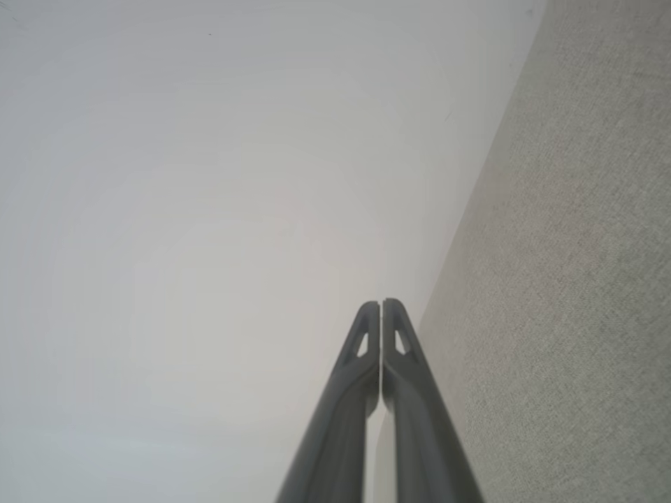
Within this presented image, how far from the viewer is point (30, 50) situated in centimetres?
45.9

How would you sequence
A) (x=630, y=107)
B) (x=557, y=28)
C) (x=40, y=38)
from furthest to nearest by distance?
(x=40, y=38) → (x=557, y=28) → (x=630, y=107)

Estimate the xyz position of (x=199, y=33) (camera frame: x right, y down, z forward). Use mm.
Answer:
(-175, -282, 457)

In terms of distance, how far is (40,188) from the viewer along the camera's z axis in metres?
0.543

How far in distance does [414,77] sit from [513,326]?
0.394 meters

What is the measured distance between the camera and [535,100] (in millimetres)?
282

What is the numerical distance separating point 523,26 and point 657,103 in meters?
0.414

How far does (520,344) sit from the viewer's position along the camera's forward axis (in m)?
0.236

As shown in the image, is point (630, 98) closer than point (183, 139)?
Yes

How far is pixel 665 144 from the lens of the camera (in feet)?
0.464

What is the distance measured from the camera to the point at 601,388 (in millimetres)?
161

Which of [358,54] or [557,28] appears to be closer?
[557,28]

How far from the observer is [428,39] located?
1.575 ft

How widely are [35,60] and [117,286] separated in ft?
1.134

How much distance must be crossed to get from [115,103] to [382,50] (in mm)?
374

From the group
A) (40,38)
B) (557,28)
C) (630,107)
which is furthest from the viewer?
(40,38)

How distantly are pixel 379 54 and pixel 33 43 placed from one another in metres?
0.450

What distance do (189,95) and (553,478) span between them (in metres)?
0.565

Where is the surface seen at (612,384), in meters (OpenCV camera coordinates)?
(0.138, 0.067, 0.154)

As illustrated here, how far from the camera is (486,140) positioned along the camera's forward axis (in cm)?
52.9

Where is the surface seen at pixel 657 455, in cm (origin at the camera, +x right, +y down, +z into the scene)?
(13.7, 8.8, 12.7)

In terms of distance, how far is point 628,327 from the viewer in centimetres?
14.9
